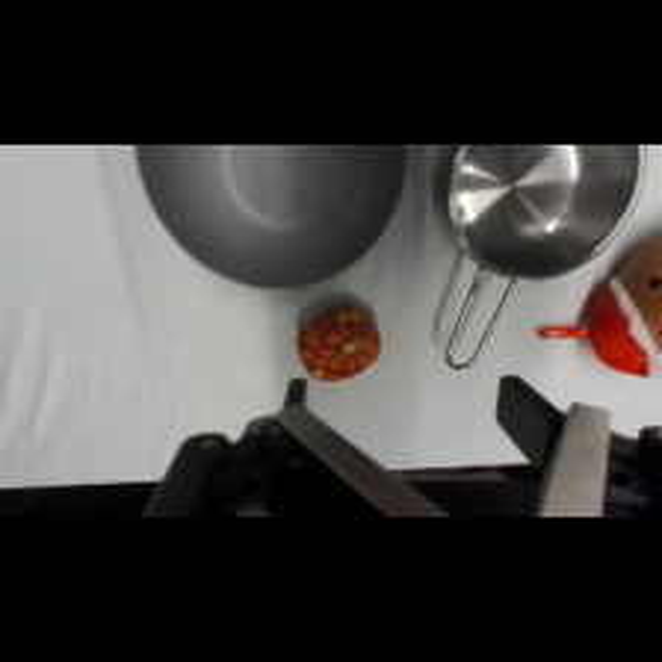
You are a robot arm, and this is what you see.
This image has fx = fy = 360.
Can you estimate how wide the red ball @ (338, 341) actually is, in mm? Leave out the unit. 67
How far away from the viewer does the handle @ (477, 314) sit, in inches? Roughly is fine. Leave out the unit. 13
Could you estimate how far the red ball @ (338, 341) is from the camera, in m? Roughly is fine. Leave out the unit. 0.29
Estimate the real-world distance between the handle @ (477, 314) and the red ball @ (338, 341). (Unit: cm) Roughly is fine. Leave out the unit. 14
